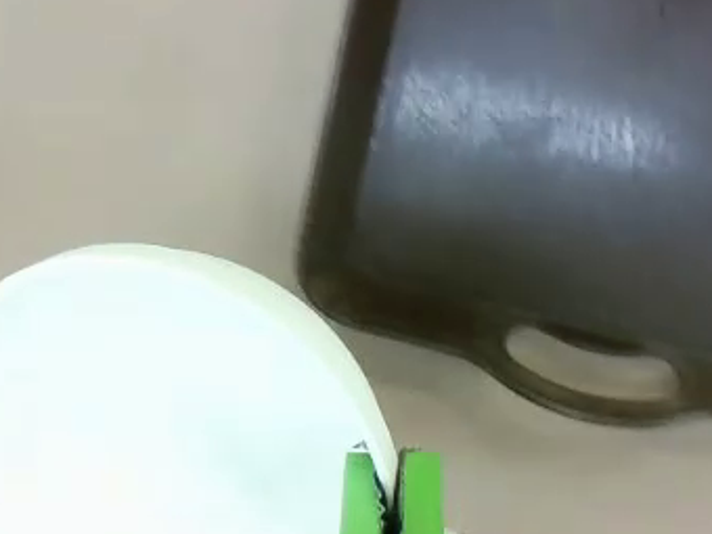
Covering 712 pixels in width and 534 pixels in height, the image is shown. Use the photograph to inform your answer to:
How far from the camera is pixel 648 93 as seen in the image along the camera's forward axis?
1.032 ft

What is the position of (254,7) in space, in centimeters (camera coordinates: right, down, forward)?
(-4.9, -12.4, 34.6)

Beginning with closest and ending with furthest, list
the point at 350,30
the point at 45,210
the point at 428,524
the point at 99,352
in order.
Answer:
the point at 428,524 < the point at 99,352 < the point at 350,30 < the point at 45,210

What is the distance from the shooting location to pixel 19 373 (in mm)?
160

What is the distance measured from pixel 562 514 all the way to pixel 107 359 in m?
0.277

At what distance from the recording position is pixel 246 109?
35.6cm

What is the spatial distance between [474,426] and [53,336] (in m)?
0.248

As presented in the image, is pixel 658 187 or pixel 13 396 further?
pixel 658 187

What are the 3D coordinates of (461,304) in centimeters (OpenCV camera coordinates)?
(4.9, 1.7, 34.9)

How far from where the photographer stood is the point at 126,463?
6.76 inches

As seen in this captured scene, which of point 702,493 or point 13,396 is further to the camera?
point 702,493

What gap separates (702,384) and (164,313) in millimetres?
267

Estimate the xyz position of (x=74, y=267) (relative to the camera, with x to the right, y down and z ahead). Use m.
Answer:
(-0.058, 0.000, 0.148)

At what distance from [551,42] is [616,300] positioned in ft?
0.395

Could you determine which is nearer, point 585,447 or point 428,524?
point 428,524

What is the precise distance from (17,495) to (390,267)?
8.57 inches

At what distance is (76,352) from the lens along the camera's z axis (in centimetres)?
16.0

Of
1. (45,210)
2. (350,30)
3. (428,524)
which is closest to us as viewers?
(428,524)

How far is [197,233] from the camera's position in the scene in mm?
374

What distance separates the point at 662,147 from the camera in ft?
1.043

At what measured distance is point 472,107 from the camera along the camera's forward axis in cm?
33.2

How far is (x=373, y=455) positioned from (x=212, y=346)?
0.041 m

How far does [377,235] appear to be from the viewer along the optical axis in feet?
1.156
